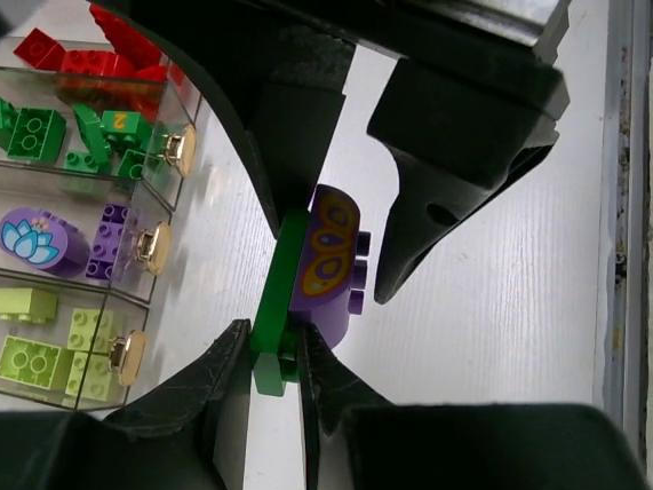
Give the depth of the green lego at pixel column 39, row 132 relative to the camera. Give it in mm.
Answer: about 377 millimetres
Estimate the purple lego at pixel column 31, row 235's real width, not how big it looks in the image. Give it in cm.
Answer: about 4.2 centimetres
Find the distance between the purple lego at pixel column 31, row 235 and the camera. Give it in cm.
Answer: about 34.3 centimetres
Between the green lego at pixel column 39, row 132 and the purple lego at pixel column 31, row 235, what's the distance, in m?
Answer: about 0.098 metres
